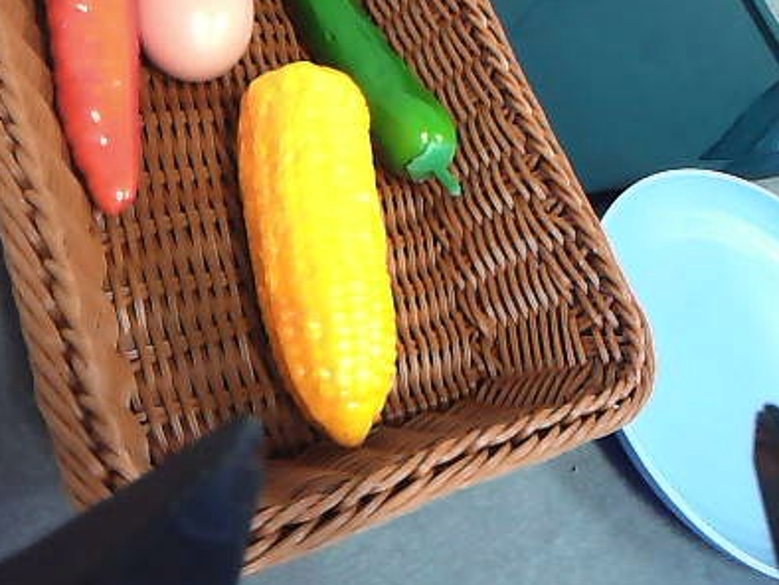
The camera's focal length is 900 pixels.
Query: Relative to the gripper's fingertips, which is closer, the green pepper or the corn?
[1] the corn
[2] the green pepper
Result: 1
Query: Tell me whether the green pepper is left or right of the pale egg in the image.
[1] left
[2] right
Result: 2
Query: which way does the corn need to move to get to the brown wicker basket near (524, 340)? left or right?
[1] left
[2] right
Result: 2
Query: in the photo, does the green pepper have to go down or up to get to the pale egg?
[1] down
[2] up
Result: 2
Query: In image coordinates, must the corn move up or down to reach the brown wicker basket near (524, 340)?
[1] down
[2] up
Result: 1
